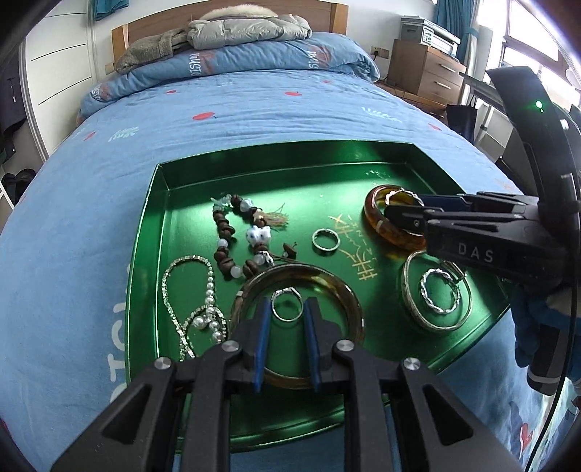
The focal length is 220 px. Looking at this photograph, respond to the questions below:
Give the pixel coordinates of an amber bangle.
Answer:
(377, 217)

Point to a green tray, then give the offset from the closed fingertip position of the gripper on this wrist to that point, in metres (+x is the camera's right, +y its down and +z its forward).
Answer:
(152, 232), offset (-0.100, -0.044, 0.014)

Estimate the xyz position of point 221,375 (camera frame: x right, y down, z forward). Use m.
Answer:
(-0.021, 0.043, 0.061)

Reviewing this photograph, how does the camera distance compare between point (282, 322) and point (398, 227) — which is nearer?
point (282, 322)

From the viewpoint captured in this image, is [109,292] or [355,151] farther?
[355,151]

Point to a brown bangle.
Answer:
(337, 286)

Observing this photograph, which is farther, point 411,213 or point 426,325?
point 411,213

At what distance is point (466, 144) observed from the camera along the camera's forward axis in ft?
1.354

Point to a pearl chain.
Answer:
(203, 301)

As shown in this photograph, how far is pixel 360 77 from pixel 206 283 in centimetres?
125.0

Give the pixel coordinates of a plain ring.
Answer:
(325, 240)

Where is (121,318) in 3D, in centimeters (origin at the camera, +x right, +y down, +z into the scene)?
(-11.4, 5.1, 11.6)

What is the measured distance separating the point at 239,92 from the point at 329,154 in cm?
41.7

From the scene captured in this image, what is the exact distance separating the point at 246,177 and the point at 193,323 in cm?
14.5

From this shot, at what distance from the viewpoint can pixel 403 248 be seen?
16.3 cm

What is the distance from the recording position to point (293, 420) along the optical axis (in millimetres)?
90

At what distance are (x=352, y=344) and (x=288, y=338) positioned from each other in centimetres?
5.2

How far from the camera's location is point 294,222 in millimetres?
177

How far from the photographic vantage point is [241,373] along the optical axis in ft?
0.225

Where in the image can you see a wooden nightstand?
(425,73)

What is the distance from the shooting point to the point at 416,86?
107.7cm

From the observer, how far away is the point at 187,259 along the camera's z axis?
5.88 inches

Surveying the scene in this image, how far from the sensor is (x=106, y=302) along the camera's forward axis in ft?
0.398
